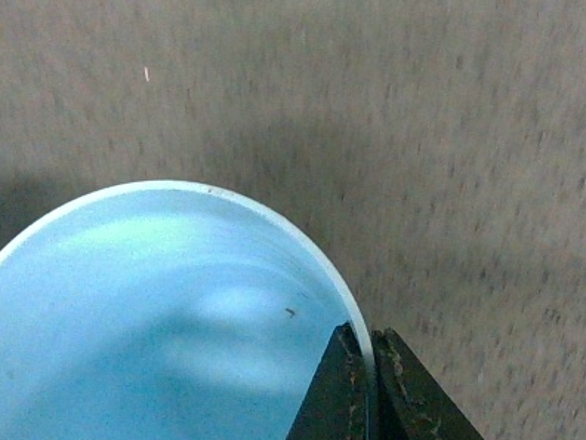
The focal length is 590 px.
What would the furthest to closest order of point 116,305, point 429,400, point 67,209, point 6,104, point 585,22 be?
point 6,104, point 585,22, point 116,305, point 67,209, point 429,400

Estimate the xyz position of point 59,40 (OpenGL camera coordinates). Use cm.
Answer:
(-11.4, 8.8, -28.6)

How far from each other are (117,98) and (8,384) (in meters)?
0.179

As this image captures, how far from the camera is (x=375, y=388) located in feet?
0.279

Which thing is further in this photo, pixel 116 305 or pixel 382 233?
pixel 382 233

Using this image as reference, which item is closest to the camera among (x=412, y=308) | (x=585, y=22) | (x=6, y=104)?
(x=412, y=308)

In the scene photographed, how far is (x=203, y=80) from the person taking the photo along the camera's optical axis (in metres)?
0.265

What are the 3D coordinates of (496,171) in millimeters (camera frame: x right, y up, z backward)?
(79, 19, -229)

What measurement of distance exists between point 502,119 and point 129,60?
0.170m

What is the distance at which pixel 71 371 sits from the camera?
13.4cm

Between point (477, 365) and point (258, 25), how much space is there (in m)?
0.173

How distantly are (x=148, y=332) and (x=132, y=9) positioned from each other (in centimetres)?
19.0

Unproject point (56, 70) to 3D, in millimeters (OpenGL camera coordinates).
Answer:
(-113, 72, -281)

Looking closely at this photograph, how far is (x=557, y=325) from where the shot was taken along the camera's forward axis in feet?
0.680

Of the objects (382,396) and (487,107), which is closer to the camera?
(382,396)

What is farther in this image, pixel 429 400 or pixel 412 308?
pixel 412 308

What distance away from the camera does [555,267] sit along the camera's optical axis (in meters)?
0.213

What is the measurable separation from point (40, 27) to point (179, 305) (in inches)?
8.06

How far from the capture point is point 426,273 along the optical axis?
221mm

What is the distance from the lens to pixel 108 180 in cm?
25.7

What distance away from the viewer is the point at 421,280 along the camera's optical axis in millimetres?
220

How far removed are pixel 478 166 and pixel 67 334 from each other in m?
0.165

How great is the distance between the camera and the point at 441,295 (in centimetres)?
21.7
